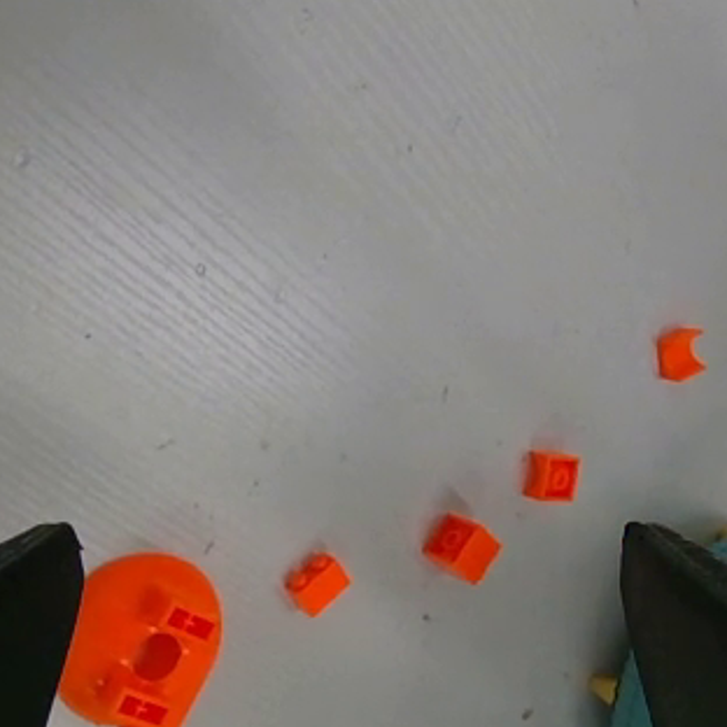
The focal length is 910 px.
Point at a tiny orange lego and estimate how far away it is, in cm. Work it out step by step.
Location: (462, 548)
Opposite edges: (434, 528), (490, 565)
Apparent size = sqrt((490 - 434)**2 + (565 - 528)**2) = 67 px
Physical size ~ 2.2 cm
Distance = focal length * physical size / apparent size = 910 * 2.2 / 67 = 29.9 cm
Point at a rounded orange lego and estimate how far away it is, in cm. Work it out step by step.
Location: (147, 634)
Opposite edges: (101, 723), (180, 559)
Apparent size = sqrt((180 - 101)**2 + (723 - 559)**2) = 182 px
Physical size ~ 4.5 cm
Distance = focal length * physical size / apparent size = 910 * 4.5 / 182 = 22.5 cm
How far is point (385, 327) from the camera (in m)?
0.268
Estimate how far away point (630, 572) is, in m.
0.146
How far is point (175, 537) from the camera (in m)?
0.241
